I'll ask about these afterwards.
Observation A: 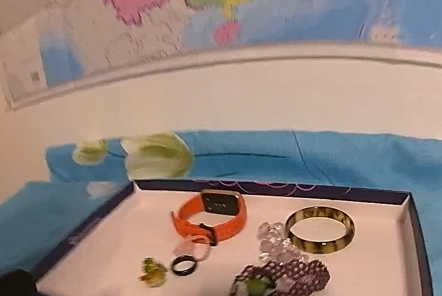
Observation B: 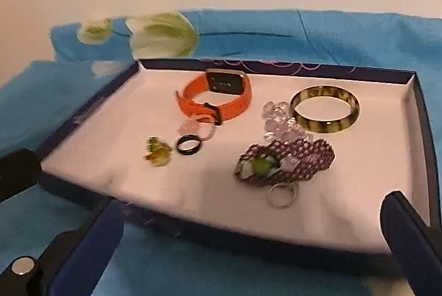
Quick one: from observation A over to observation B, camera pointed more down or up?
Down.
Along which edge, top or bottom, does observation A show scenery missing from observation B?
Top.
